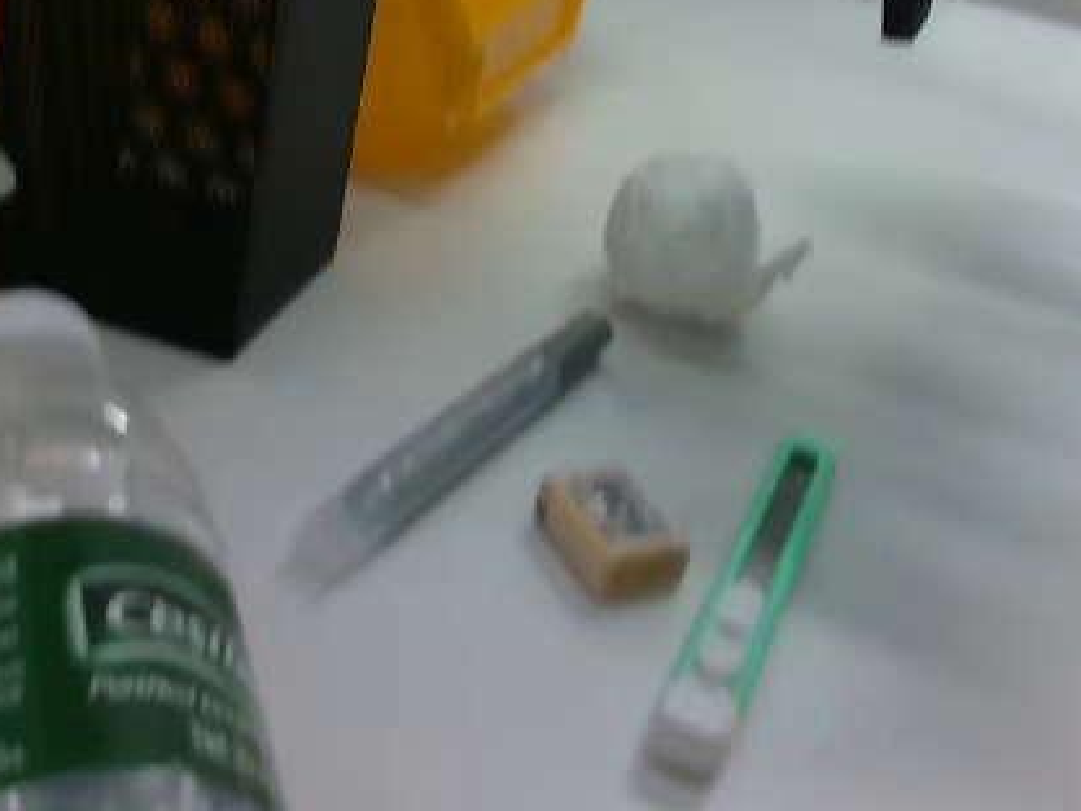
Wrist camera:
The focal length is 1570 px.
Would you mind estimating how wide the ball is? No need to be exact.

53 millimeters.

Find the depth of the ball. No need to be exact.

445 millimeters.

